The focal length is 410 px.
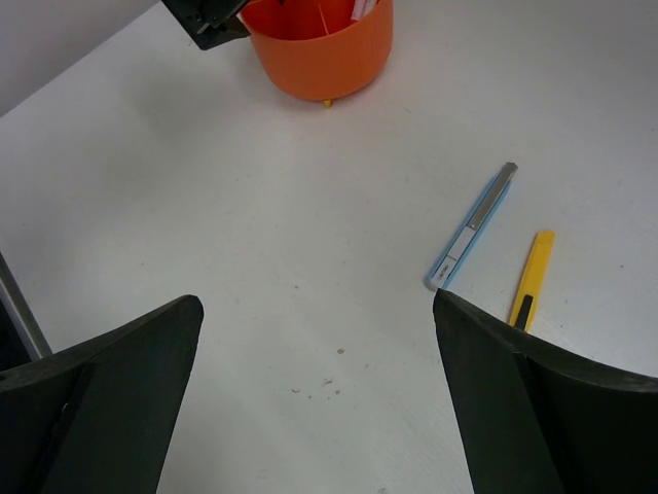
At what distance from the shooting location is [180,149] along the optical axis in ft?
1.484

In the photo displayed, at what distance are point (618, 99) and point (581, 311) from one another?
0.710 feet

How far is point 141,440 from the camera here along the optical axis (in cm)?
10.2

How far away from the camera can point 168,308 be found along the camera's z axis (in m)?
0.125

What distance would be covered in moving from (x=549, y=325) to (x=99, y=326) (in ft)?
1.318

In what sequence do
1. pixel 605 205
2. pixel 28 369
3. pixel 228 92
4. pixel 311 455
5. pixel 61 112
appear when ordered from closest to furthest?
1. pixel 28 369
2. pixel 311 455
3. pixel 605 205
4. pixel 228 92
5. pixel 61 112

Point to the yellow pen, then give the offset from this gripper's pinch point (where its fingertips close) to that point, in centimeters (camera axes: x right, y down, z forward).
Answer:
(534, 279), offset (17.0, 0.5, 17.9)

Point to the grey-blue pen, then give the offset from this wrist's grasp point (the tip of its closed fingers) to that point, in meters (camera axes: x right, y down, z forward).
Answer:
(473, 227), offset (0.129, -0.038, 0.203)

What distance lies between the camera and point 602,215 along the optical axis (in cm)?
34.5

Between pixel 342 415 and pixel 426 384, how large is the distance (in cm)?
7.0

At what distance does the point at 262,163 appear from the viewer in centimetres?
42.6

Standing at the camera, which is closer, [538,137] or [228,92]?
[538,137]

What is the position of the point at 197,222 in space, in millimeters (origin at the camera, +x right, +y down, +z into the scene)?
(-135, -28, 412)

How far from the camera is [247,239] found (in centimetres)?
39.5

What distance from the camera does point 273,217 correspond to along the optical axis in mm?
399

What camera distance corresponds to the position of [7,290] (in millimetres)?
419

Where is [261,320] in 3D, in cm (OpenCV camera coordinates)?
(-6.2, 6.3, 36.2)

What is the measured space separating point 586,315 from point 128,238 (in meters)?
0.430
